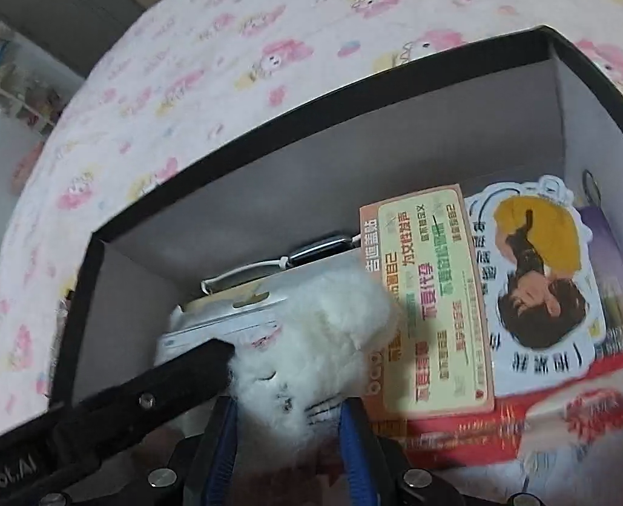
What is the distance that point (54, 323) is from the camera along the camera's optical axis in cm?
41.3

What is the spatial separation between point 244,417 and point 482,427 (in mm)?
82

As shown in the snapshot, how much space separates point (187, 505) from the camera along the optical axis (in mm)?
61

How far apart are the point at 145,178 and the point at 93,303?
0.877ft

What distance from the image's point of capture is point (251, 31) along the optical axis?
1.628ft

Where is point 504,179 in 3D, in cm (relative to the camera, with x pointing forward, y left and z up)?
(17.2, -9.9, 4.1)

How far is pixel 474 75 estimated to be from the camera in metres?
0.139

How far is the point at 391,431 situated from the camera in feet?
0.409

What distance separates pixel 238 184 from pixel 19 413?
0.473 meters

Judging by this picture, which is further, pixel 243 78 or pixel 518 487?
pixel 243 78

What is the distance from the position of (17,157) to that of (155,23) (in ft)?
5.593

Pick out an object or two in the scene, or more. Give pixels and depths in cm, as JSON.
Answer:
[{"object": "orange card", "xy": [431, 321], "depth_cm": 14.5}, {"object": "cut-out character sticker", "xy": [534, 284], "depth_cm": 13.1}]

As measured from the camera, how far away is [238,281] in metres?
0.262

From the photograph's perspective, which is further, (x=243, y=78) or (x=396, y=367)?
(x=243, y=78)

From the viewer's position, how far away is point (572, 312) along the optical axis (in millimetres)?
117

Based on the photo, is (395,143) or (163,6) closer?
(395,143)

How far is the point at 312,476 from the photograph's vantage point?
121 mm

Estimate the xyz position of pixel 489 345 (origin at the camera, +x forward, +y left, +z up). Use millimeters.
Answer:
(127, -68, -33)
